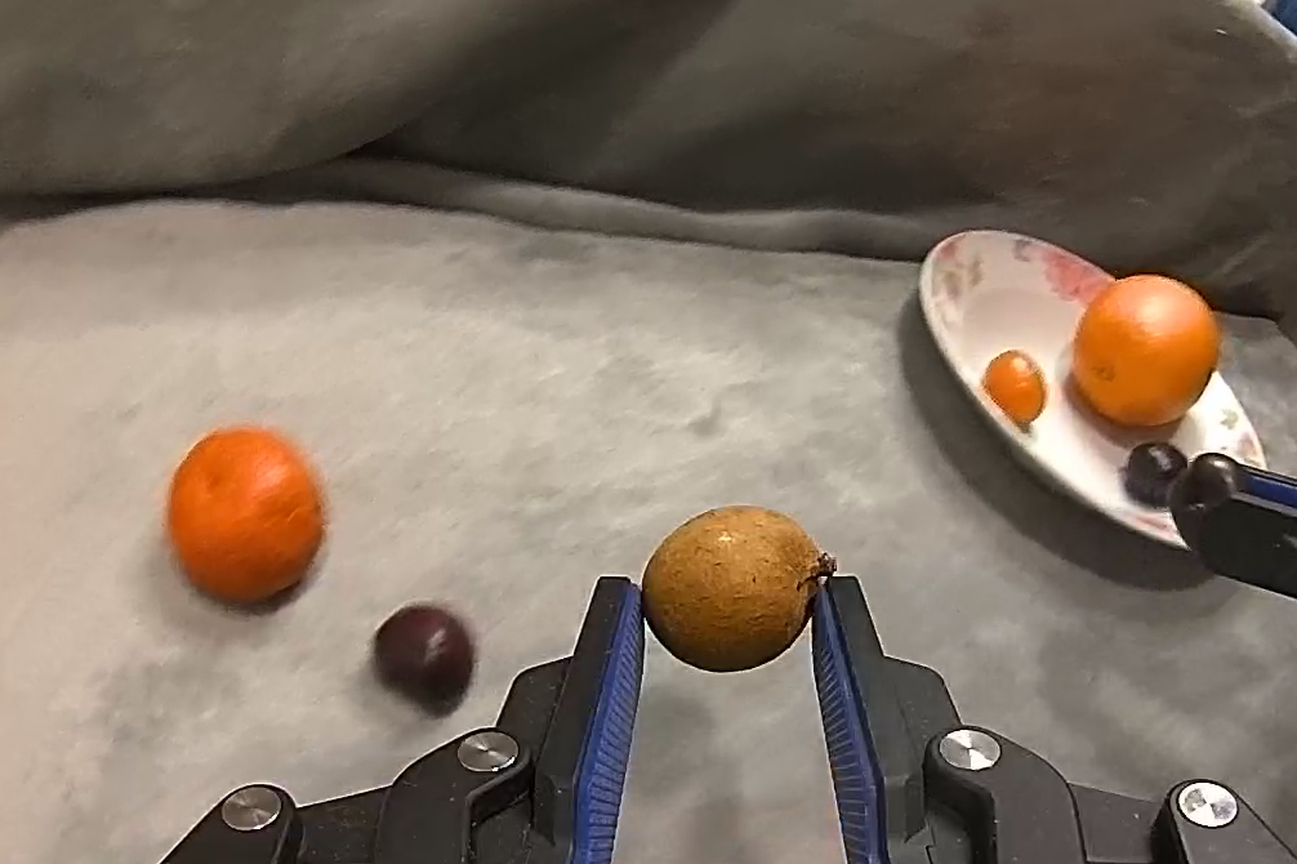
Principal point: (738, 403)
<question>What are the coordinates, in inches, of the plum in a camera-centered frame with axes x right, y down, z forward?</question>
<answer>(-2.6, 2.2, 6.1)</answer>
